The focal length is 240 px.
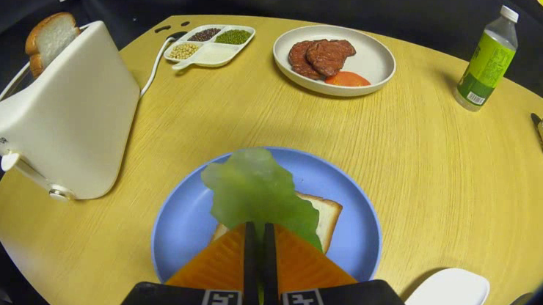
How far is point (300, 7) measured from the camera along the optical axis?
1.547ft

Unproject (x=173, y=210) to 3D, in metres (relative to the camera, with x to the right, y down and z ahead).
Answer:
(-0.086, 0.061, 0.196)

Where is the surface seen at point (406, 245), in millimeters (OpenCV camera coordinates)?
(133, 109, 195)

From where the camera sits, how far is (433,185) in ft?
0.752

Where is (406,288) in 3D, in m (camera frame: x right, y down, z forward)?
(0.129, 0.153, 0.166)

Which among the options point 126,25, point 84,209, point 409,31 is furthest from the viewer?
point 126,25

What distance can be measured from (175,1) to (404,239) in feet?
2.669

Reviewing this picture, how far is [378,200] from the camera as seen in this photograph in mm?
227

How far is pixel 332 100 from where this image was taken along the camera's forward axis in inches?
12.26

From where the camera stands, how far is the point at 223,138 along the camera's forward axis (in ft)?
0.913

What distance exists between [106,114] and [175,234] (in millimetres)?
176

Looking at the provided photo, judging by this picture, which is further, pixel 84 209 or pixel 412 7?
pixel 412 7

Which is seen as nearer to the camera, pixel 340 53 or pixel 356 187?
pixel 356 187

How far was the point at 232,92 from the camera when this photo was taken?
0.326 meters

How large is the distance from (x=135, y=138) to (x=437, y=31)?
0.656 metres

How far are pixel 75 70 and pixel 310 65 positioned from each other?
1.014 ft

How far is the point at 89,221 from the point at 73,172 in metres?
0.076

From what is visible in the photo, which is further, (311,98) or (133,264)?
(311,98)

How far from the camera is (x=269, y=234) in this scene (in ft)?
0.430

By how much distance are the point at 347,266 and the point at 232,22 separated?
0.574 m

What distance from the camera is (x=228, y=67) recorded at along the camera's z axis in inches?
14.31

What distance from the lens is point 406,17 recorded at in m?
0.400

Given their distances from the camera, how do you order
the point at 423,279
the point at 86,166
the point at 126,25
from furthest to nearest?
the point at 126,25 > the point at 86,166 > the point at 423,279
